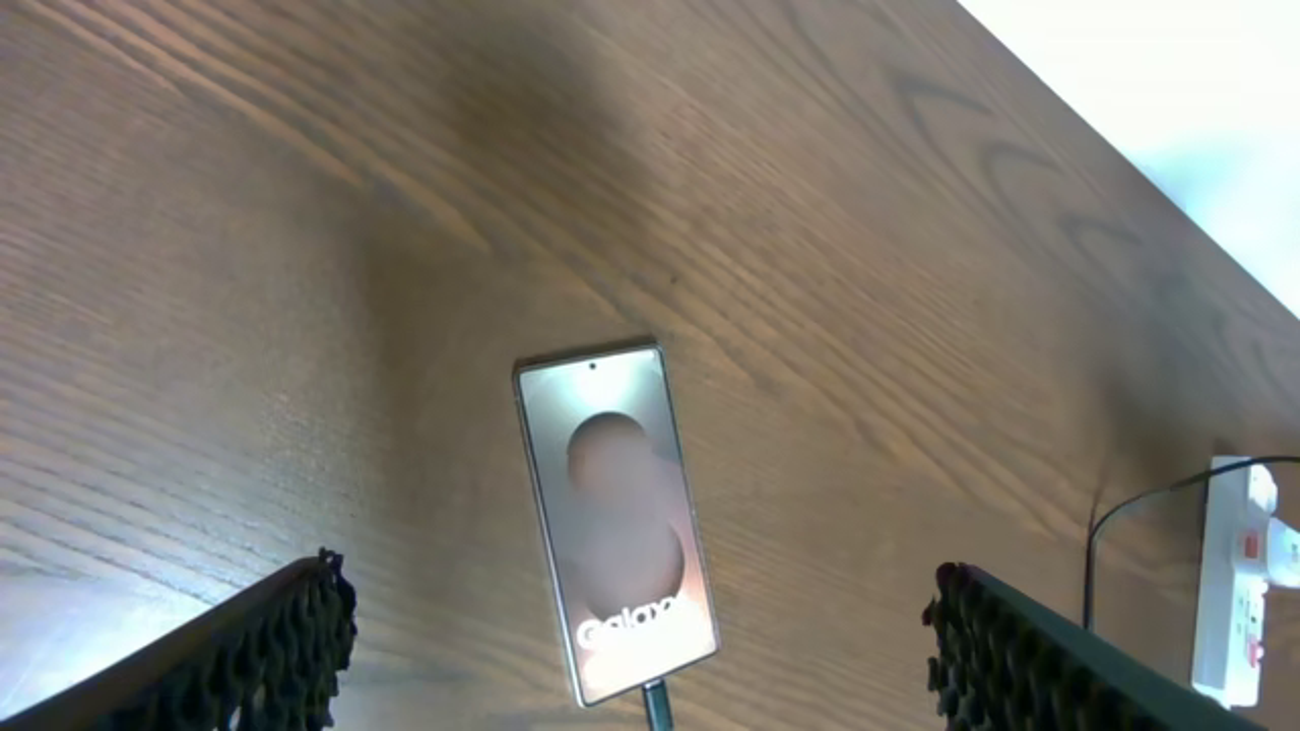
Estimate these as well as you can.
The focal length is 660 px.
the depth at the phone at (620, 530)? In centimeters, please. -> It's roughly 32.3 centimeters from the lens.
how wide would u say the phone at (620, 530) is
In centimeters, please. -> Just about 7.8 centimeters.
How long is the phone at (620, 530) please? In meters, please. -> It's 0.163 meters long.
